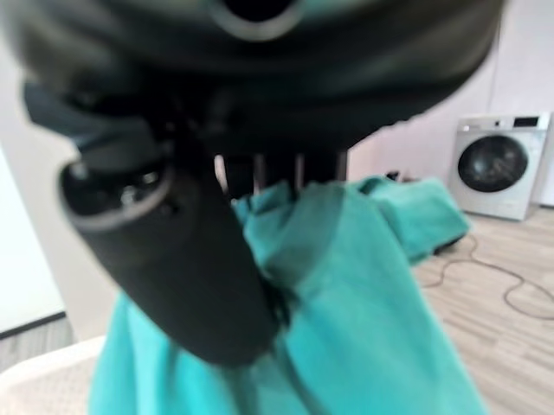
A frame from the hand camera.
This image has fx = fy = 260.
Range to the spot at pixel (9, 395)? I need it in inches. 10.0in
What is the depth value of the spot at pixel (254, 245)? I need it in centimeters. 9.7cm
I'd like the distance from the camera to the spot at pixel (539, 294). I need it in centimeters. 116.0cm
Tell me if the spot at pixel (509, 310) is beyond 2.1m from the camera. no
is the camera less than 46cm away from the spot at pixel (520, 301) no
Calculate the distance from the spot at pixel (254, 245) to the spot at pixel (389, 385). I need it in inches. 2.4in
